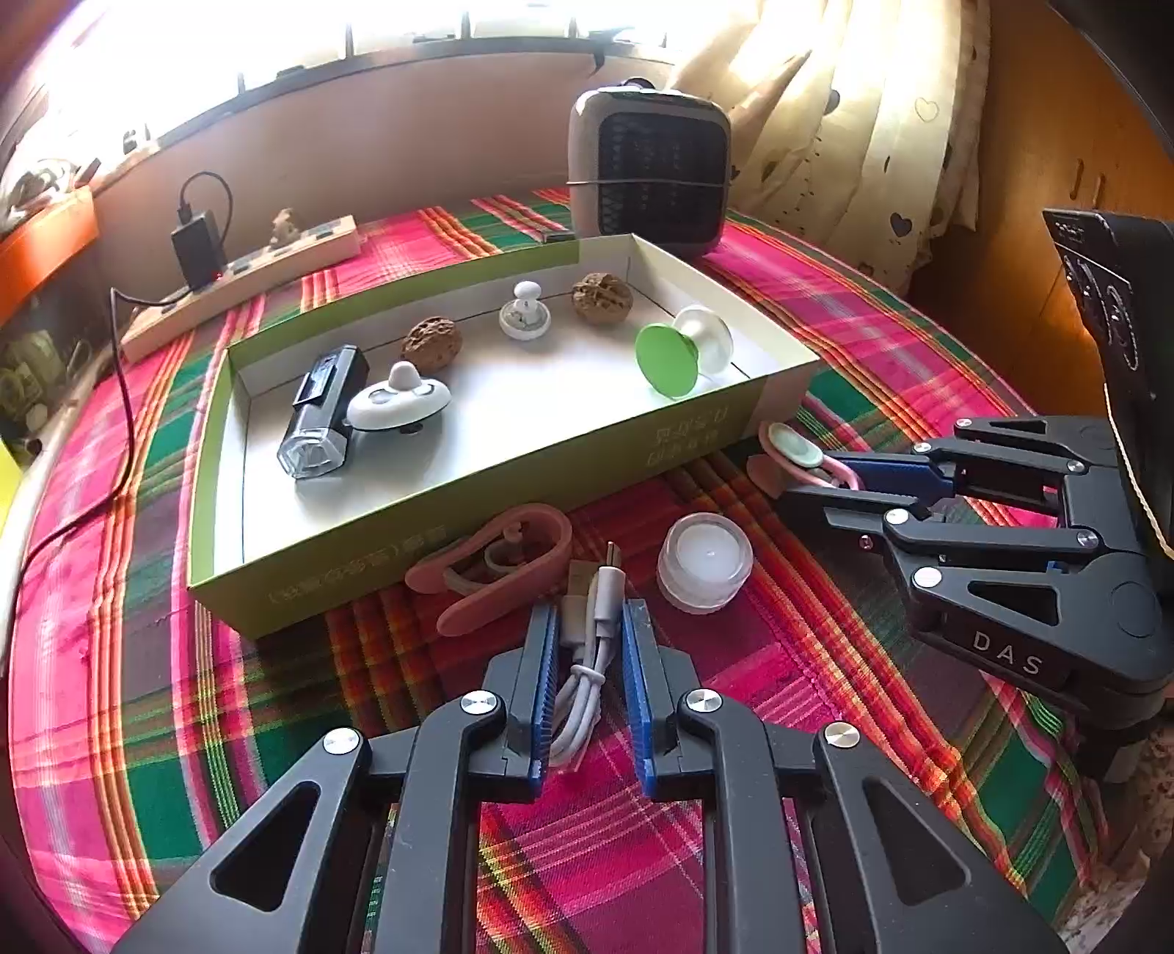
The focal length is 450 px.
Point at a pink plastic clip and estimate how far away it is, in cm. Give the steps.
Position in the image: (523, 548)
Edges: (476, 533), (519, 606)
Apparent size = √((519 - 476)² + (606 - 533)²) = 85 px
Real size ≈ 2.4 cm
Depth = focal length × real size / apparent size = 450 × 2.4 / 85 = 12.7 cm
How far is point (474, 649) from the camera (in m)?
0.124
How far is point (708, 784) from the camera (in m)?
0.063
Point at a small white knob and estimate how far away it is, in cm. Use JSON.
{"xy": [405, 379], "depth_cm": 15.9}
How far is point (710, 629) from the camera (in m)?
0.131
